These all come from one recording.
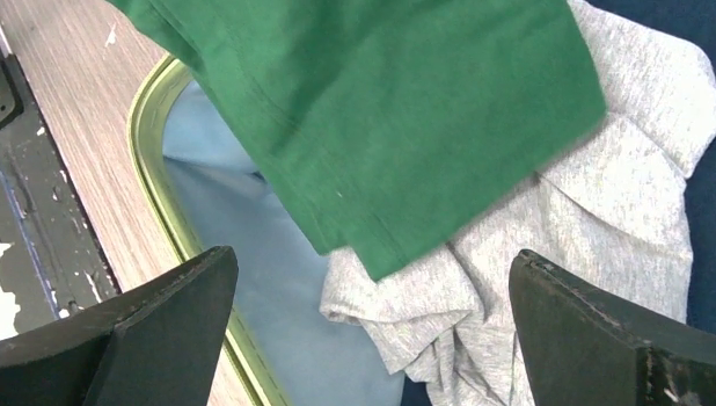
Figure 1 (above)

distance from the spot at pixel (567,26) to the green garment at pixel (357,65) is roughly 9.5 cm
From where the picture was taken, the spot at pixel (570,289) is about 10.6 cm away.
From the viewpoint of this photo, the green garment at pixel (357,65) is 21.0 cm away.
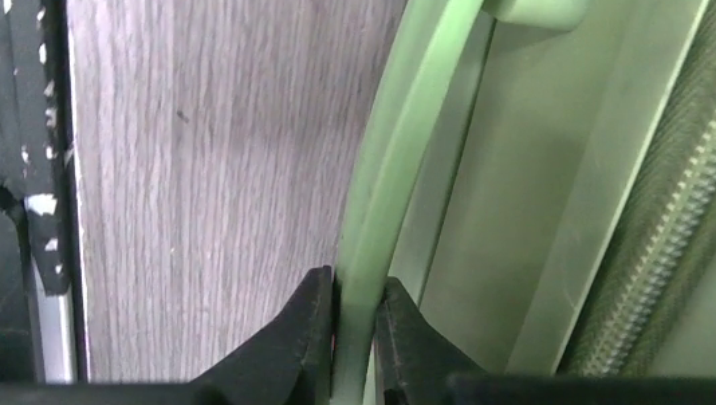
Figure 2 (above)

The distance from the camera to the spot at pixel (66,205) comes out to 19.7 cm.
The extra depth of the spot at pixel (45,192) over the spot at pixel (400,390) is 11.6 cm.
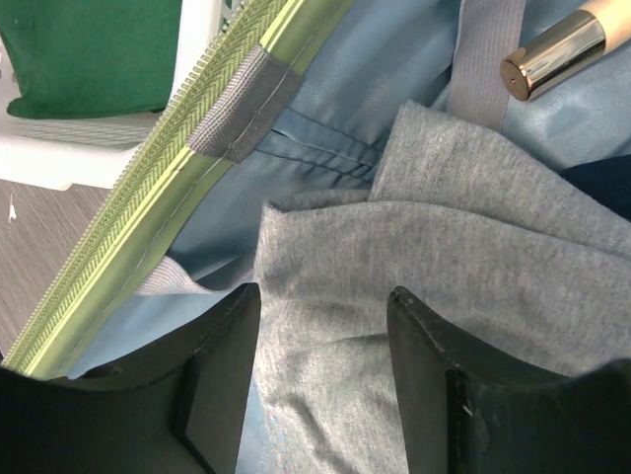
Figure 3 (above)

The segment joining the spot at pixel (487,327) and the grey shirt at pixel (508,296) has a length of 1.5 cm.
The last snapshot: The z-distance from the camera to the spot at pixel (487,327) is 14.8 cm.
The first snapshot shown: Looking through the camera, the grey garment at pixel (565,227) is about 25.9 cm away.
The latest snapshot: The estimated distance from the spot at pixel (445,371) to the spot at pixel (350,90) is 9.3 cm.
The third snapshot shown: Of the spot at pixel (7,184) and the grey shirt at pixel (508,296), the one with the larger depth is the spot at pixel (7,184).
